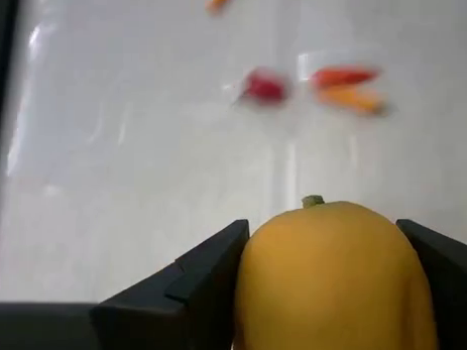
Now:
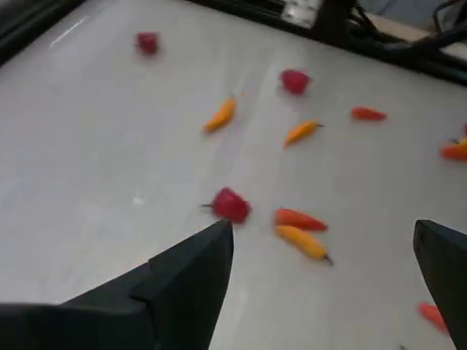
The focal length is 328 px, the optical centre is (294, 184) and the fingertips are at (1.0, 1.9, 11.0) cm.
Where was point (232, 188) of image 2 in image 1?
[263, 65]
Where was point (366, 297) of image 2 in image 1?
[439, 137]
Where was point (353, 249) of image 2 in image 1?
[417, 87]
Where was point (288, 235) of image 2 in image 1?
[337, 96]
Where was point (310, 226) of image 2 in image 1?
[360, 77]
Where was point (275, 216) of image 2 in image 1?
[319, 77]
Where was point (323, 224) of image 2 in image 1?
[375, 69]
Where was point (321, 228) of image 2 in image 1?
[373, 74]
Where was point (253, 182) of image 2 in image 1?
[284, 46]
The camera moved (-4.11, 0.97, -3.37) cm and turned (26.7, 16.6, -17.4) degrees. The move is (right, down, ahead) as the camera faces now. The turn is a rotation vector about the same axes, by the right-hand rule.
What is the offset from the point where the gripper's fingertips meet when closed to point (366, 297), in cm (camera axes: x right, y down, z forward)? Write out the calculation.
Same point in image 1: (439, 137)
Lens distortion: small
With the camera's turn undone = (439, 137) rotated by (-26.7, -16.6, 17.4) degrees = (325, 322)
Parallax in x = 325 - 366 = -41 px
Pixels from centre = 325 - 294 = 31 px
Depth = (focal length * move right - pixels from centre * move ahead) / parallax = (328 * (-4.11) - 31 * (-3.37)) / (-41) = (-1348.08 - (-104.47)) / (-41) = -1243.61 / (-41) = 30.3 cm
Right of the camera = (x - centre x) * depth / focal length = (366 - 294) * 30.3 / 328 = 6.7 cm
Down from the camera = (y - centre y) * depth / focal length = (297 - 184) * 30.3 / 328 = 10.4 cm
Offset = (right, down, depth) - fingertips = (6.7, 10.4, 30.3) - (1.0, 1.9, 11.0) = (5.7, 8.5, 19.3) cm
If I closed now, would that point be between the fingertips? no
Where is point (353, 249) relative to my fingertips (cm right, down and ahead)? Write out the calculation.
Same point in image 1: (417, 87)
Lens distortion: small
With the camera's turn undone = (417, 87) rotated by (-26.7, -16.6, 17.4) degrees = (315, 268)
Parallax in x = 315 - 353 = -38 px
Pixels from centre = 315 - 294 = 21 px
Depth = (focal length * move right - pixels from centre * move ahead) / parallax = (328 * (-4.11) - 21 * (-3.37)) / (-38) = (-1348.08 - (-70.77)) / (-38) = -1277.31 / (-38) = 33.6 cm
Right of the camera = (x - centre x) * depth / focal length = (353 - 294) * 33.6 / 328 = 6.0 cm
Down from the camera = (y - centre y) * depth / focal length = (249 - 184) * 33.6 / 328 = 6.7 cm
Offset = (right, down, depth) - fingertips = (6.0, 6.7, 33.6) - (1.0, 1.9, 11.0) = (5.0, 4.8, 22.6) cm
If I closed now, would that point be between the fingertips? no
